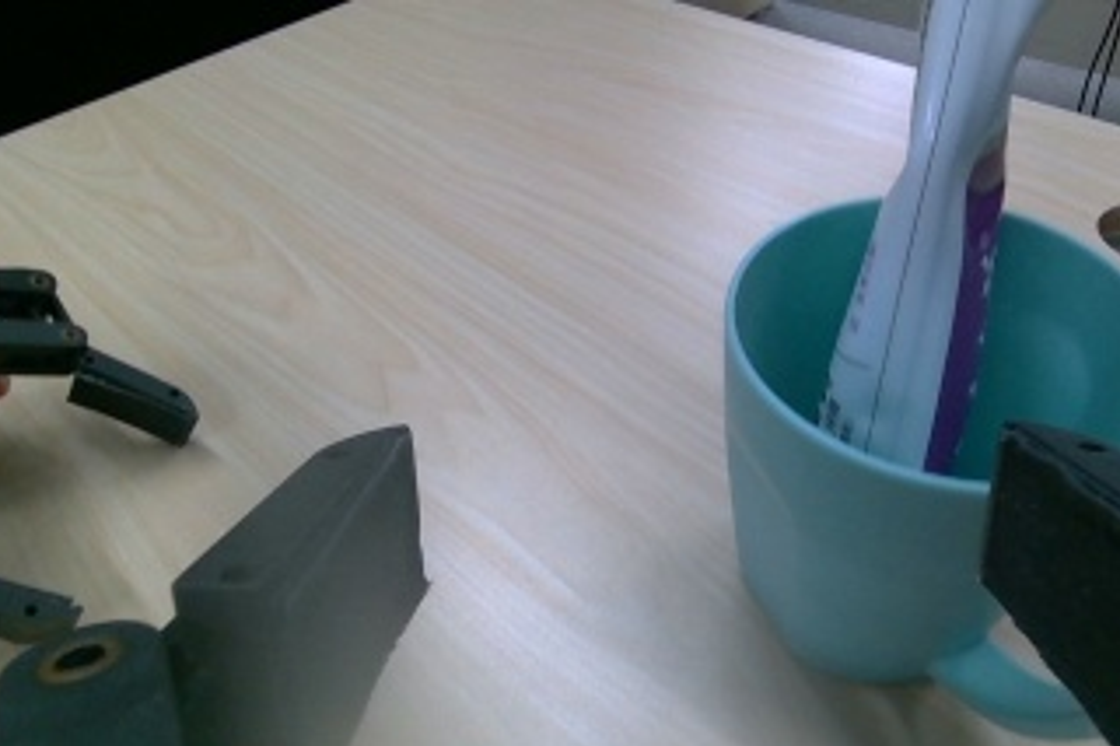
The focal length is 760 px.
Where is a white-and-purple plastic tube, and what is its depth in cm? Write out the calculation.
Pixel: (925, 264)
Endpoints: (879, 210), (995, 239)
Size in the image = sqrt((995 - 879)^2 + (239 - 210)^2) = 120 px
Real size ≈ 2.6 cm
Distance from the camera = focal length * real size / size in the image = 760 * 2.6 / 120 = 16.5 cm
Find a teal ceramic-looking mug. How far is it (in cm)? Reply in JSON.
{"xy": [876, 527], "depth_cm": 14.1}
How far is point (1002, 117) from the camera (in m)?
0.147
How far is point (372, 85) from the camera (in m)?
0.470
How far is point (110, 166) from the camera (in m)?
0.425
